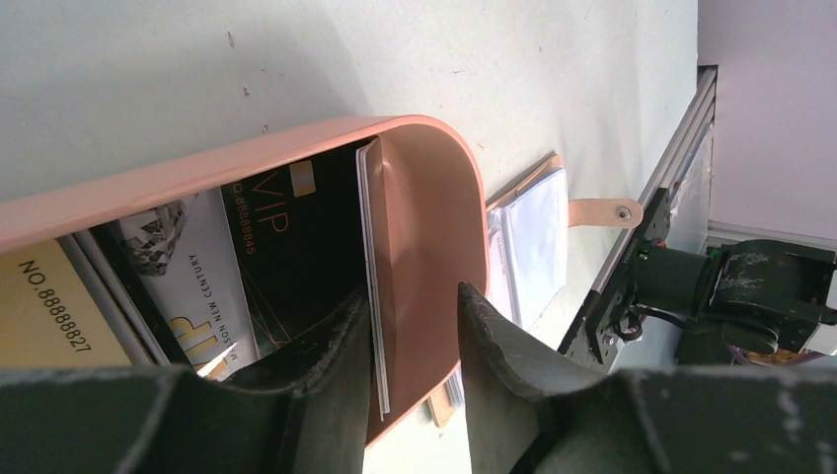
Prompt: If a grayscale depth render shows close things white and distant things black, which would be whiter, the yellow card at [50, 316] or the black card at [287, 248]?
Response: the yellow card

Prompt: Reading the image from left to right, which do you come to first, the black card at [287, 248] or the yellow card at [50, 316]?
Response: the yellow card

Prompt: Supposing the image were spun a quarter turn twice, would the black card at [287, 248] lie to the left or right of the yellow card at [50, 316]?
Response: left

Prompt: Pulled directly away from the camera, would the yellow card at [50, 316] lead the way ahead of the black card at [287, 248]?
Response: no

